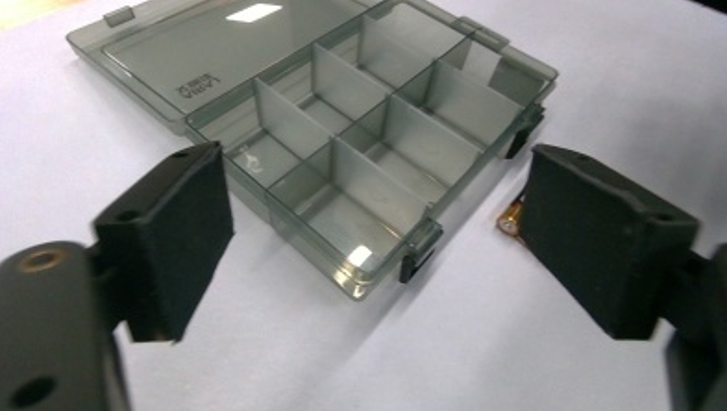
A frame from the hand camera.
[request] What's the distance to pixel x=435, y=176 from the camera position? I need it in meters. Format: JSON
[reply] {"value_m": 0.254}
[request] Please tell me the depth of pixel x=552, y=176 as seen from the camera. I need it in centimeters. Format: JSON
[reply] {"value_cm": 9.4}
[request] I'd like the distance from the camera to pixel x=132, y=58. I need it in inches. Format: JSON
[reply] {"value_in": 11.0}
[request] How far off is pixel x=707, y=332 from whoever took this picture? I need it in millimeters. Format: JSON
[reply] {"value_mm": 65}
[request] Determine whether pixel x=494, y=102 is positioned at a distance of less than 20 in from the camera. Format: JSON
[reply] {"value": true}
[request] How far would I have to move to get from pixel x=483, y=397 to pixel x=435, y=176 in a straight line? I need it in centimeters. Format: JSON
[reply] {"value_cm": 12.6}
